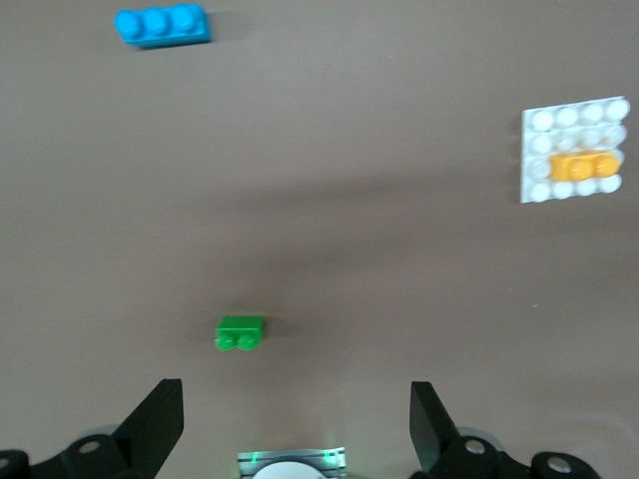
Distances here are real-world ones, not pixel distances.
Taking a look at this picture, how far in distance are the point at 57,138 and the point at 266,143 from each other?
0.277 m

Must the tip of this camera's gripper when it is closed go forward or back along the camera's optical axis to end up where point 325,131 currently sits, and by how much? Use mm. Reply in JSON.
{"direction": "forward", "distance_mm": 343}

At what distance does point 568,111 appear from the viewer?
0.495 metres

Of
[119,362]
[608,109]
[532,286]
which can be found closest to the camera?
[608,109]

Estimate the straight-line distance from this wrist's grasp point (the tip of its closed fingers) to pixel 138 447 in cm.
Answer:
6.6

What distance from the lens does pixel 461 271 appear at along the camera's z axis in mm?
572

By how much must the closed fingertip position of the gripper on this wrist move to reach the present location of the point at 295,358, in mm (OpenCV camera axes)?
(-34, 122, 456)

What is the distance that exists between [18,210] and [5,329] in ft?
0.671

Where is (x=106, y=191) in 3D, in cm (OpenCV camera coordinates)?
(-29.9, -7.3, 53.1)

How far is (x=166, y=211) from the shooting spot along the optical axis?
0.540m

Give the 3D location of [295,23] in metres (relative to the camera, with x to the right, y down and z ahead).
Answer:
(-0.033, -0.266, 0.463)

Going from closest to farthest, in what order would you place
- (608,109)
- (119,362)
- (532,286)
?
(608,109)
(532,286)
(119,362)

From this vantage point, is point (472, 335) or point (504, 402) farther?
point (504, 402)

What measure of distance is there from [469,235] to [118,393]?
0.619m

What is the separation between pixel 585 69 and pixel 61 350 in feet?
2.810

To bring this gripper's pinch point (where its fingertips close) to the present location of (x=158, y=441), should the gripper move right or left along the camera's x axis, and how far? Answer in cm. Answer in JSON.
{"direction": "left", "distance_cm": 4.6}

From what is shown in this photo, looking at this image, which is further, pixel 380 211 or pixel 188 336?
pixel 188 336

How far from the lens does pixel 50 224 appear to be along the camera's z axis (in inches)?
21.46

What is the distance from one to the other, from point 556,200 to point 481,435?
0.427m

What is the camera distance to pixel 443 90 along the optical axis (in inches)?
19.29

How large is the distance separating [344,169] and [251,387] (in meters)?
0.389

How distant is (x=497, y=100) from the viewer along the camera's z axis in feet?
1.626

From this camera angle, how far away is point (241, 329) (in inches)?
22.03

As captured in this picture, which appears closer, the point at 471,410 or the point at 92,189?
the point at 92,189

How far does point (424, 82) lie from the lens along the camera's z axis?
0.487 metres

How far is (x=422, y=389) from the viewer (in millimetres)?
138

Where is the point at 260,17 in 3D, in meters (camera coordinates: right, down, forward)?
(-0.075, -0.272, 0.461)
